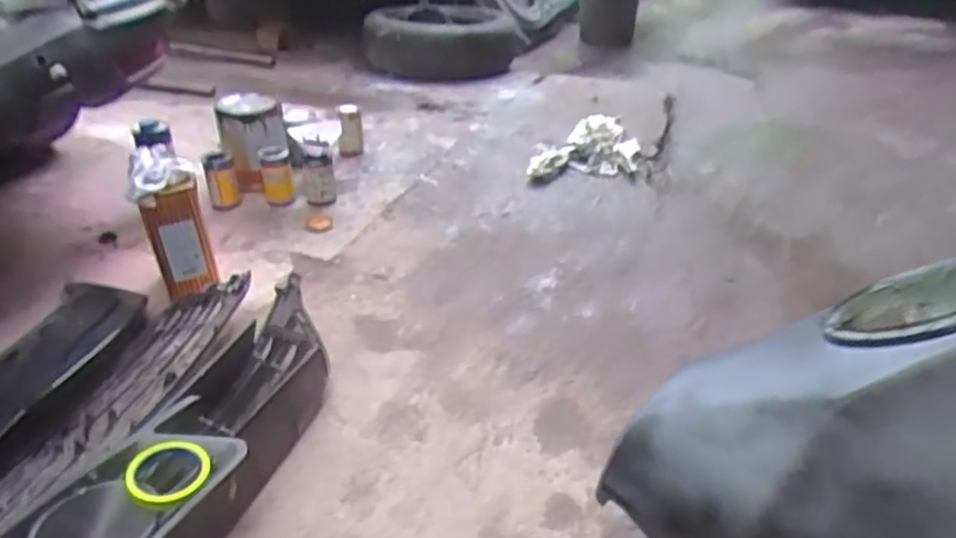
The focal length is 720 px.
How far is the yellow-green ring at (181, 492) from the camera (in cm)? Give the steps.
Endpoints: (123, 472), (211, 471)
True size: about 10.9 cm
Size in pixels = sqrt((211 - 123)^2 + (472 - 471)^2) = 88 px
Depth = focal length * true size / size in pixels = 720 * 10.9 / 88 = 89.2 cm
